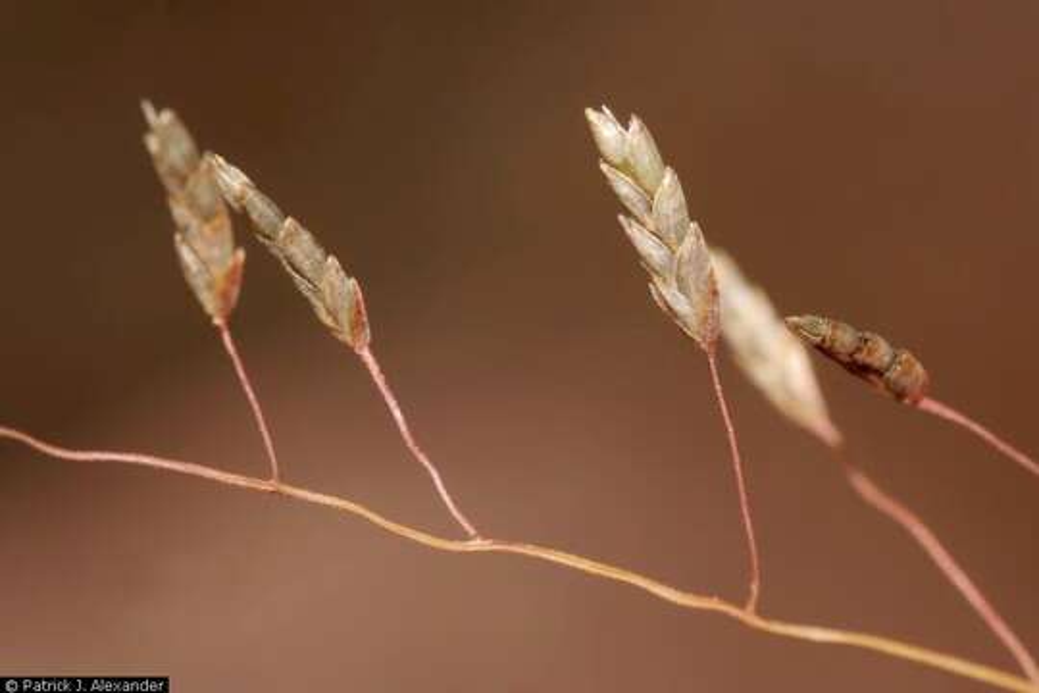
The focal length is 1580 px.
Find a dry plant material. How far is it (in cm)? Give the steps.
Location: (670, 264)
Edge pixels: (605, 106), (755, 607)
Span in the image = sqrt((755 - 605)^2 + (607 - 106)^2) = 523 px
True span ≈ 1.0 cm
Depth = focal length * true span / span in the image = 1580 * 1.0 / 523 = 3.0 cm
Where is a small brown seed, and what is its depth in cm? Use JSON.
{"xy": [864, 357], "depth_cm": 3.0}
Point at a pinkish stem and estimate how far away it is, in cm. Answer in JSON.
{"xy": [739, 487], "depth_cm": 3.0}
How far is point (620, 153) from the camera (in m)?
0.031
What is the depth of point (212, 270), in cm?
3.1
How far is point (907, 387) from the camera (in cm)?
3.0
